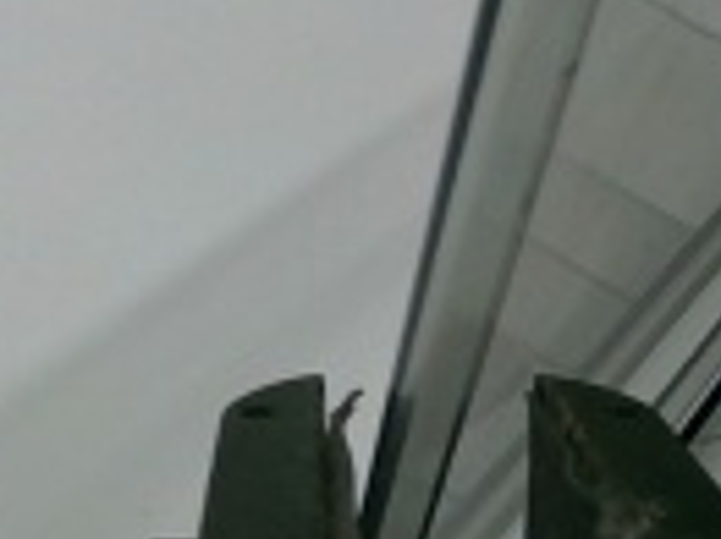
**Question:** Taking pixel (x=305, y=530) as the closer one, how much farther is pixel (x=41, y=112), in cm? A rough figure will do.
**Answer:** 22 centimeters

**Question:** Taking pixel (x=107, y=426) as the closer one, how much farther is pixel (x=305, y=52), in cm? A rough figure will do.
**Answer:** 11 centimeters

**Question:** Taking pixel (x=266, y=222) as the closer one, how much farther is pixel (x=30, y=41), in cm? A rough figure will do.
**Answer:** 5 centimeters

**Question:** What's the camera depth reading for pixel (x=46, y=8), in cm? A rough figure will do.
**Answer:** 34 centimeters

